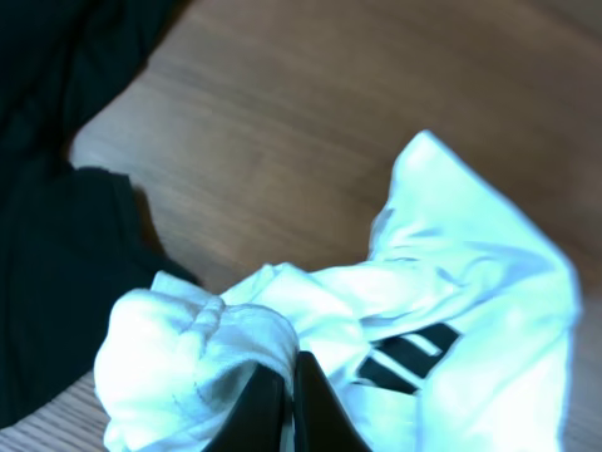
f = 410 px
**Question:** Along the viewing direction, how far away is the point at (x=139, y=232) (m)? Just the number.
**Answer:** 0.311

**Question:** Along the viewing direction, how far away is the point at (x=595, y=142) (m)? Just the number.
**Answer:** 0.425

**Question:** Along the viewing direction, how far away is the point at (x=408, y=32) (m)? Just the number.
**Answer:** 0.402

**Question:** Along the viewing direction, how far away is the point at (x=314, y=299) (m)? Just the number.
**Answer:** 0.300

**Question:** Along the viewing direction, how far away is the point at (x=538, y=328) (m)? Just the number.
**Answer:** 0.339

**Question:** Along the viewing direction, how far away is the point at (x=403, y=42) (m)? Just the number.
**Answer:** 0.399

